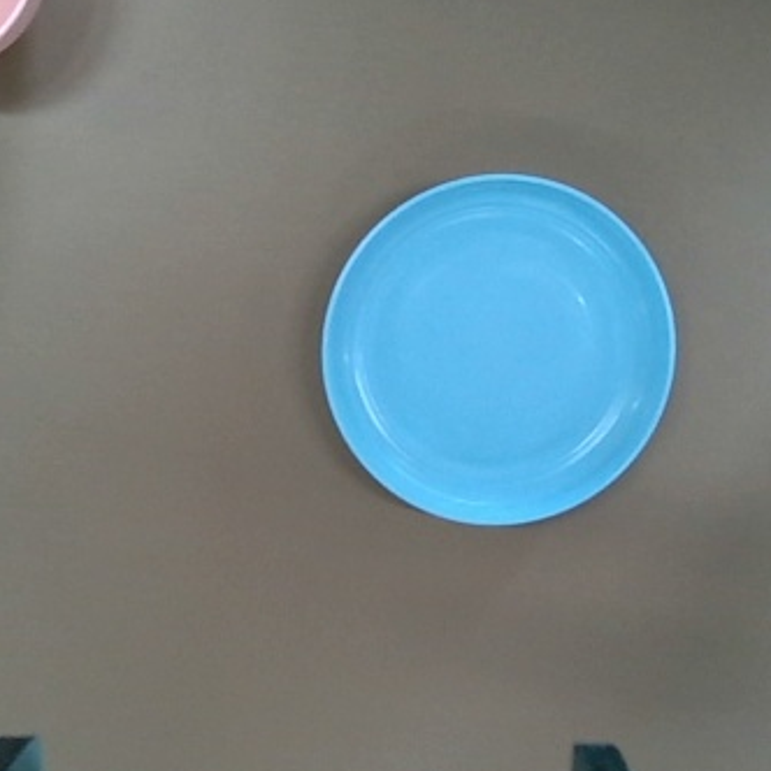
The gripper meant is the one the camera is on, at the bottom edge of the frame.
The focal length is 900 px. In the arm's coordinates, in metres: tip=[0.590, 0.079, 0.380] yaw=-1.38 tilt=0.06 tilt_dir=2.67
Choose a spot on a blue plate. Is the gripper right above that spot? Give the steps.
Blue plate: at (500, 316)
Spot straight below the gripper: (372, 437)
Gap right in the image ≈ 0.076 m
Gap up in the image ≈ 0.070 m
Image right, in the arm's axes = (cos(yaw), sin(yaw)) = (cos(-1.38), sin(-1.38)) = (0.190, -0.982)
Image up, in the arm's axes = (-sin(yaw), cos(yaw)) = (0.982, 0.190)
Move = gap right * image right + gap up * image up = 0.076 * (0.190, -0.982) + 0.070 * (0.982, 0.190) = (0.083, -0.061) m
New position = tip + move = (0.590, 0.079) + (0.083, -0.061) = (0.673, 0.018) m
Distance to move = sqrt(0.083^2 + (-0.061)^2) = 0.103 m
Lined up (within 0.02 m)? 0.103 >= 0.02, so no
